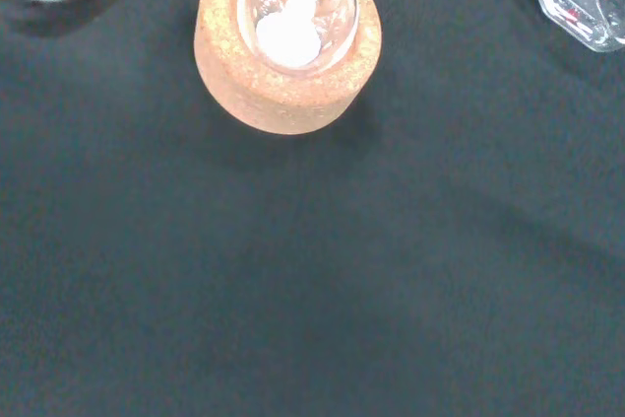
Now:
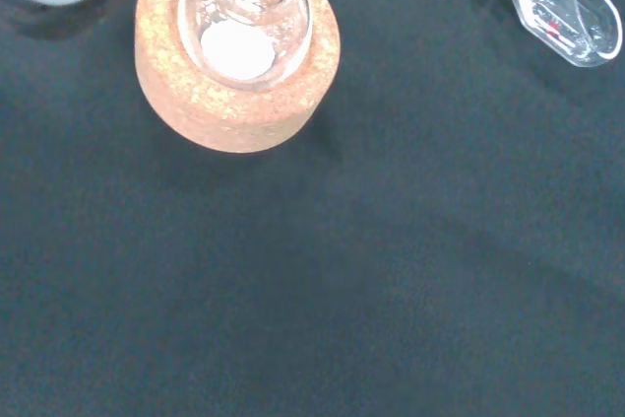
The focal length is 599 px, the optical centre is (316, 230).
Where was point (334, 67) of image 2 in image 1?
[376, 54]
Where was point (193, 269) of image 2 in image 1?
[251, 241]
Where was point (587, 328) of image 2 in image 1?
[608, 295]
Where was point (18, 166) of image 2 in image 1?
[94, 148]
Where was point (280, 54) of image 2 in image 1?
[327, 43]
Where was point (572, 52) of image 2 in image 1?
[590, 38]
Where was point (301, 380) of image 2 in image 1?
[351, 340]
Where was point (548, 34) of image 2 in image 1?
[568, 21]
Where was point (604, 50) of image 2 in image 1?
[621, 36]
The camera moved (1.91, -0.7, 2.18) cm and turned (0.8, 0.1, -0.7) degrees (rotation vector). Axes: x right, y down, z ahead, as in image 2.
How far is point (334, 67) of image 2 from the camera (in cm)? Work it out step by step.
In image 1: (376, 54)
Lens distortion: small
Corrected for the turn = (376, 54) rotated by (-0.8, -0.1, 0.7) degrees = (377, 64)
Shift in x = 377 − 334 = 43 px
Pixels from centre = 377 − 316 = 61 px
Depth = (focal length × move right − pixels from centre × move ahead) / shift = (599 × 1.91 − 61 × 2.18) / 43 = (1144.09 − 132.98) / 43 = 1011.11 / 43 = 23.5 cm
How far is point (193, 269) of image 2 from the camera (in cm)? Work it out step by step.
In image 1: (251, 241)
Lens distortion: small
Corrected for the turn = (251, 241) rotated by (-0.8, -0.1, 0.7) degrees = (250, 249)
Shift in x = 250 − 193 = 57 px
Pixels from centre = 250 − 316 = -66 px
Depth = (focal length × move right − pixels from centre × move ahead) / shift = (599 × 1.91 − (-66) × 2.18) / 57 = (1144.09 − (-143.88)) / 57 = 1287.97 / 57 = 22.6 cm
